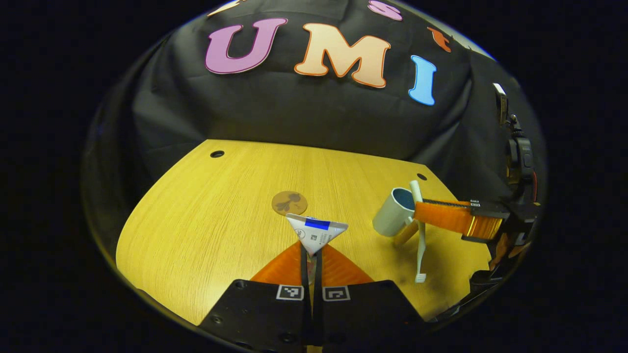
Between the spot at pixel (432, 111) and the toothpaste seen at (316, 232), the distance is 34 inches.
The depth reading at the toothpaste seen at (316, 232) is 5 inches.
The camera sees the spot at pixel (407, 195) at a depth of 12 inches.
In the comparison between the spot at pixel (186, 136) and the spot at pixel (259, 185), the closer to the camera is the spot at pixel (259, 185).
